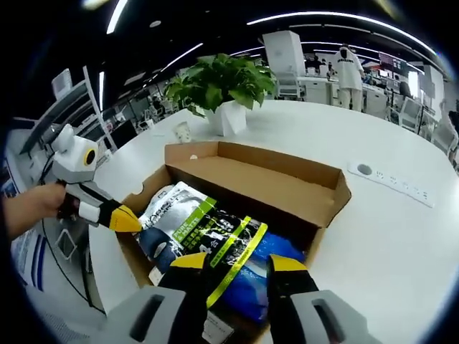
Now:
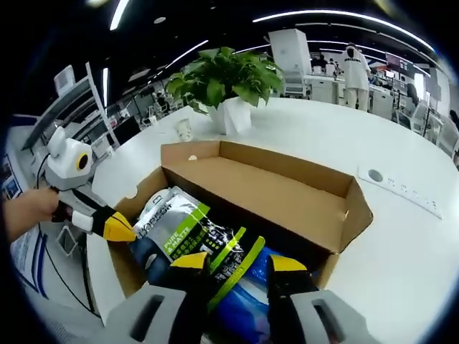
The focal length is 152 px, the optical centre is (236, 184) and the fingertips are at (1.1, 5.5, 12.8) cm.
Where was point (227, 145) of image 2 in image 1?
[225, 145]
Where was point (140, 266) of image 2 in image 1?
[149, 255]
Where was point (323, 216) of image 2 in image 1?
[313, 202]
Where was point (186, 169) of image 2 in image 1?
[189, 166]
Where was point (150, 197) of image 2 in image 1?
[156, 192]
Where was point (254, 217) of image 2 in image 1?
[257, 204]
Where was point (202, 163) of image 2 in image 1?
[202, 161]
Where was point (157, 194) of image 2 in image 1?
[162, 190]
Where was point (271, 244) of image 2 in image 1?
[273, 228]
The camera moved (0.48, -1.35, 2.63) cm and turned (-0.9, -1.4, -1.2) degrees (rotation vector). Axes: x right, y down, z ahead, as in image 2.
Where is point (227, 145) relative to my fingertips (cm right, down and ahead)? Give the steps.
Same point in image 1: (225, 145)
Lens distortion: small
Without the rotation = (225, 145) rotated by (0.9, 1.4, 1.2) degrees = (230, 142)
Shift in x = 230 - 227 = 3 px, too small to triangulate
Depth by eye ≈ 34.1 cm
Right of the camera ≈ -2.1 cm
Down from the camera ≈ -9.2 cm
Offset = (right, down, depth) - fingertips = (-2.1, -9.2, 34.1) - (1.1, 5.5, 12.8) = (-3.2, -14.7, 21.3) cm
Is that point where the fingertips would close? no
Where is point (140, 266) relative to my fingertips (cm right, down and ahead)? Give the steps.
Same point in image 1: (149, 255)
Lens distortion: too large to triangulate
Depth by eye ≈ 13.6 cm
Right of the camera ≈ -11.6 cm
Down from the camera ≈ 9.8 cm
Offset = (right, down, depth) - fingertips = (-11.6, 9.8, 13.6) - (1.1, 5.5, 12.8) = (-12.7, 4.3, 0.8) cm
Is that point where the fingertips would close? no
